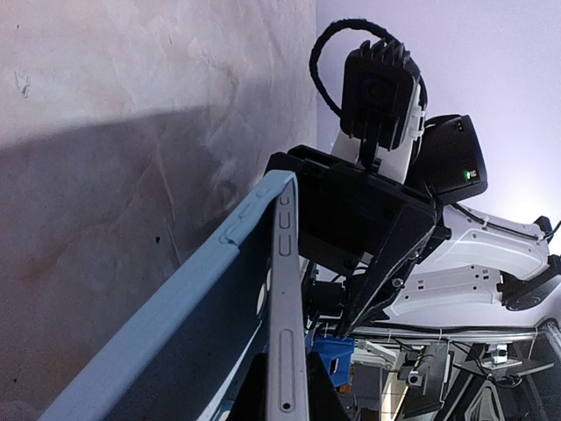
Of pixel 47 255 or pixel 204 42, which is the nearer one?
pixel 47 255

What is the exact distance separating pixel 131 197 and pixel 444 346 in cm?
88.6

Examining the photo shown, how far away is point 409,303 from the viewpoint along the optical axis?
429 mm

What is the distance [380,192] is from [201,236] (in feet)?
0.34

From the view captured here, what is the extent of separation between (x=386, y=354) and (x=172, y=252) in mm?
1273

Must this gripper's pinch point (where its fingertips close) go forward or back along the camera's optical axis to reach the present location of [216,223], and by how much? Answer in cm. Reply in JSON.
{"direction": "forward", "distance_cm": 8.6}

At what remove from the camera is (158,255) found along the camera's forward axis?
0.12 metres

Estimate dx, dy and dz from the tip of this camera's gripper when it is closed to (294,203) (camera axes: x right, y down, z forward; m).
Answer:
(0.003, -0.053, 0.020)

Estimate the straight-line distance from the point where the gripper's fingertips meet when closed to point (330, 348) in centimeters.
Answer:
75.4

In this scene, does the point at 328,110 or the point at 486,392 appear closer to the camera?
the point at 328,110

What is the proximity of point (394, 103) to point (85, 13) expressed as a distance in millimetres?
133

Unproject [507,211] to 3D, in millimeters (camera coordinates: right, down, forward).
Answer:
(525, 2, 586)

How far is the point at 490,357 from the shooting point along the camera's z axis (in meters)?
0.70

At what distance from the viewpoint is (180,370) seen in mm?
74

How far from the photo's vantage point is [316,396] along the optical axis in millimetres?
66

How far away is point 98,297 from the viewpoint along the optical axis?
0.09 metres

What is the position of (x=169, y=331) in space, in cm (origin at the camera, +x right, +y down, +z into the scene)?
(-2.6, 2.8, 6.6)

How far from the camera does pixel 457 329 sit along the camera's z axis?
0.72 meters

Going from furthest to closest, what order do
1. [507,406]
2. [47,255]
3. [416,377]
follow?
[507,406] > [416,377] > [47,255]

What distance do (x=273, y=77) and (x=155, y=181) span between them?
0.19m

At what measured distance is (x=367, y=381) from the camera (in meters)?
3.52

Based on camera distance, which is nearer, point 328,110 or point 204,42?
point 204,42

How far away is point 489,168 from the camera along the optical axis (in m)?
0.57

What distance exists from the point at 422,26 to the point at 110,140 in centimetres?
65.9

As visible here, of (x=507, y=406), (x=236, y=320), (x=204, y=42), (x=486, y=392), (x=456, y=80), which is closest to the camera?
(x=236, y=320)

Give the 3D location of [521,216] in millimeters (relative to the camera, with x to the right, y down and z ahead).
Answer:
(567, 12, 577)

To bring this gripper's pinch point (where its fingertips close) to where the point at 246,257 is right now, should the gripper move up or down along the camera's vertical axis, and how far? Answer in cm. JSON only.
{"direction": "up", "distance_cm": 3.5}
